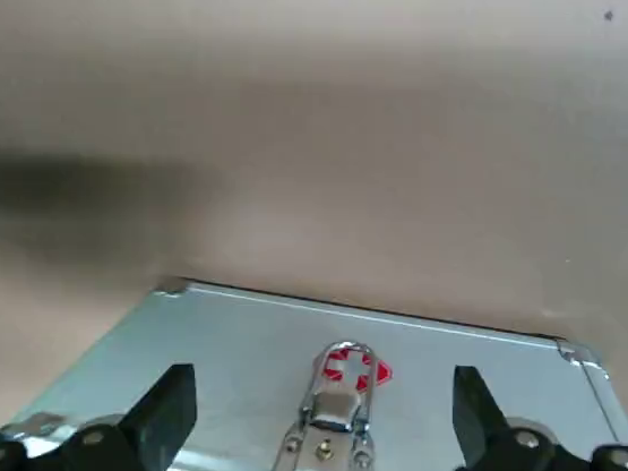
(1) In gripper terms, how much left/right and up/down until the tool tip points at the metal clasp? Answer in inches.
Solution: 0.0 in right; 0.9 in down
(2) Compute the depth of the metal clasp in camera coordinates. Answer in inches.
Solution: 5.9 in
